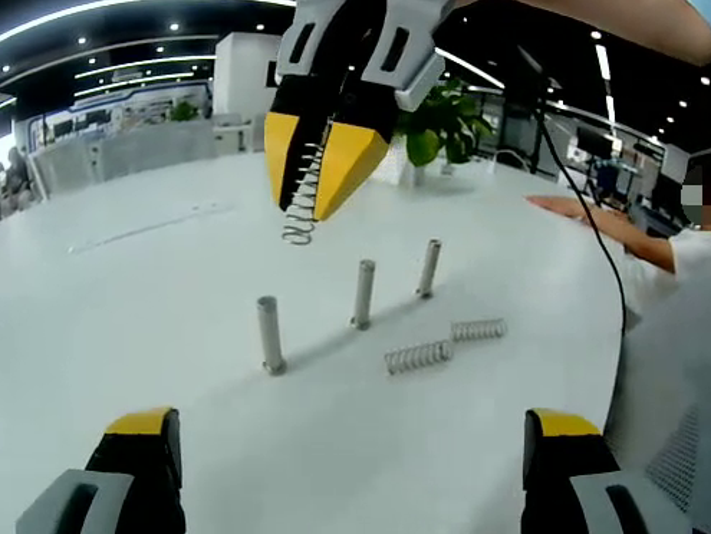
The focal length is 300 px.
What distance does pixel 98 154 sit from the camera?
27.22 inches

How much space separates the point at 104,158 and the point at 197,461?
106.3 cm

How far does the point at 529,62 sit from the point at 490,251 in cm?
193.9

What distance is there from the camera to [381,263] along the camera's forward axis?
35.6 cm

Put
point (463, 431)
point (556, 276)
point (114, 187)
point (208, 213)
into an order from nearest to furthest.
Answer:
point (463, 431)
point (556, 276)
point (208, 213)
point (114, 187)

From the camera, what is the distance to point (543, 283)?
35.1 centimetres

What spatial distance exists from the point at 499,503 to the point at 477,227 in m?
0.46

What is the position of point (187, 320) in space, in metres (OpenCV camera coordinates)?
(-0.147, 0.046, 0.235)

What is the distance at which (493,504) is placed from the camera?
4.66 inches

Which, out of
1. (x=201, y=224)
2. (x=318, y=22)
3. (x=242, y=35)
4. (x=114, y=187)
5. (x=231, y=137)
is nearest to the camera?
(x=318, y=22)

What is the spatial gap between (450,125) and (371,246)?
411 mm

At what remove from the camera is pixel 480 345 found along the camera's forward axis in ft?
0.79

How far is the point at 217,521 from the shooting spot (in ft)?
0.33

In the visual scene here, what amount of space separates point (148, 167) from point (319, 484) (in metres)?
1.08

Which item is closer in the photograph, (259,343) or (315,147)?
(315,147)

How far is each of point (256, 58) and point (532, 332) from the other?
5.65 metres

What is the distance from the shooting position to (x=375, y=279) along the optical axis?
32.4 centimetres

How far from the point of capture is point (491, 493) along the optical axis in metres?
0.12

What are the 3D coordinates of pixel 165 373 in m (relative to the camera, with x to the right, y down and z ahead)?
(-0.139, 0.077, 0.181)

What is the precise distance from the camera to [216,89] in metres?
4.32

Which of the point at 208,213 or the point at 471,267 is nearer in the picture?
the point at 471,267

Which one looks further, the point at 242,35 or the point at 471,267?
the point at 242,35

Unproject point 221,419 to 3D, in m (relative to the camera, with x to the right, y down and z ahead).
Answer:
(-0.083, 0.095, 0.159)
